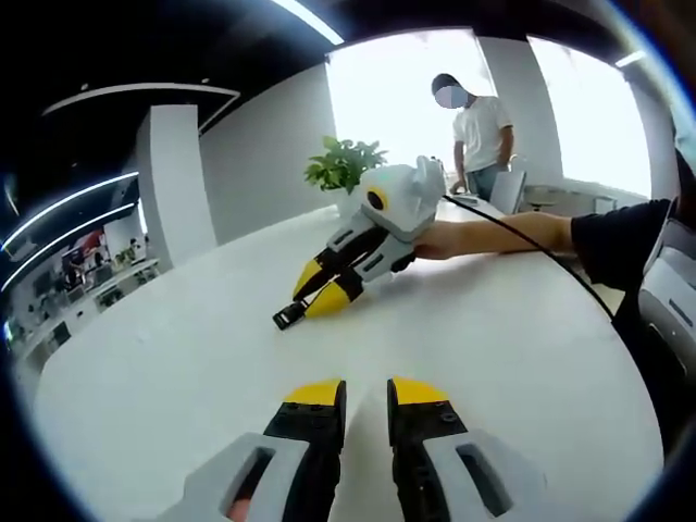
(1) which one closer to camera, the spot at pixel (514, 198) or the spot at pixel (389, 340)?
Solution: The spot at pixel (389, 340)
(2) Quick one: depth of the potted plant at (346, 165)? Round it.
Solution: About 83 centimeters
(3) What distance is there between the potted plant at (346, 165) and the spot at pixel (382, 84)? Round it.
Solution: About 173 centimeters
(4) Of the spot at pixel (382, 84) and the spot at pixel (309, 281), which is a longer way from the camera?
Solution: The spot at pixel (382, 84)
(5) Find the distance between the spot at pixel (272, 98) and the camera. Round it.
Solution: About 202 centimeters
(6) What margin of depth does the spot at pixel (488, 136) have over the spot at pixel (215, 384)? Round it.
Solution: About 92 centimeters
